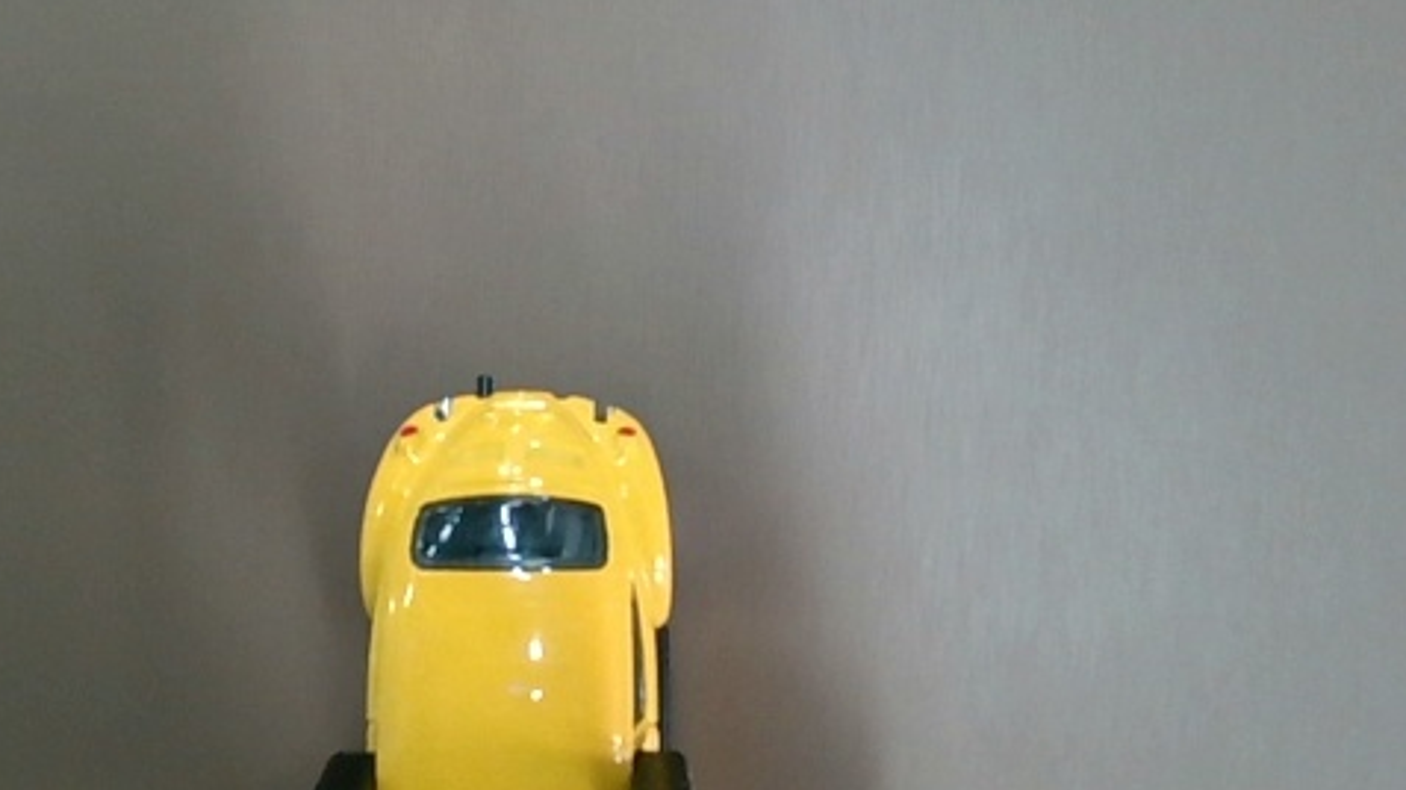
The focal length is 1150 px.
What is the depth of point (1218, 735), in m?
0.172
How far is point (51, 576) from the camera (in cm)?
19.7
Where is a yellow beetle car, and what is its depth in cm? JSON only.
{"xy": [517, 520], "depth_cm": 14.8}
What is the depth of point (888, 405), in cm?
18.1
